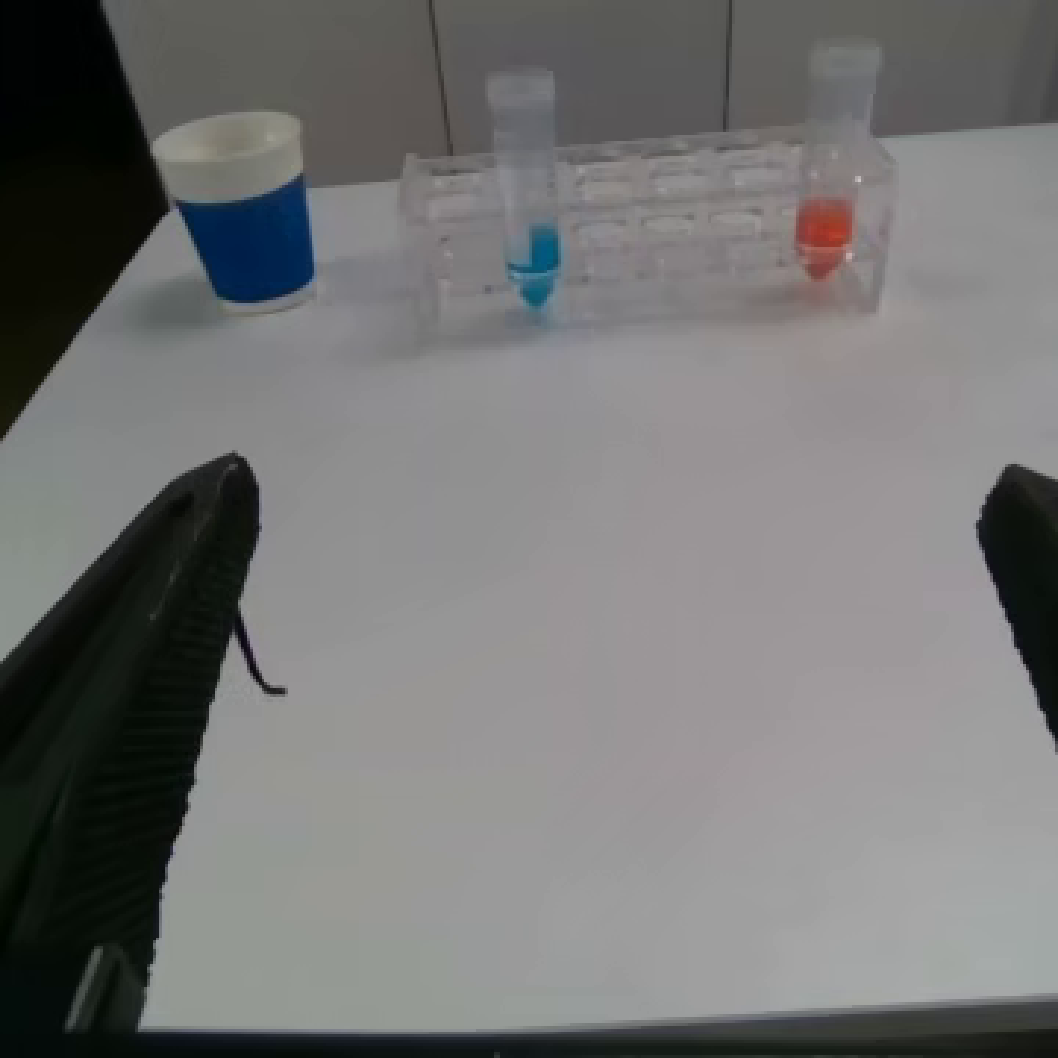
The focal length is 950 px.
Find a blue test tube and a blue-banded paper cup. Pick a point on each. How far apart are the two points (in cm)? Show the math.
Blue test tube: pixel (518, 86), depth: about 43.5 cm
Blue-banded paper cup: pixel (230, 160), depth: about 47.4 cm
Difference in the image plane: about 14.6 cm
Depth difference = 47.4 - 43.5 = 3.9 cm
Total distance = sqrt(difference in the image plane^2 + depth difference^2) = sqrt(14.6^2 + 3.9^2) = 15.1 cm
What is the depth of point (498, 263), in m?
0.486
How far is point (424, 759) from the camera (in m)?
0.300
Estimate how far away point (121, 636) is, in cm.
8.5
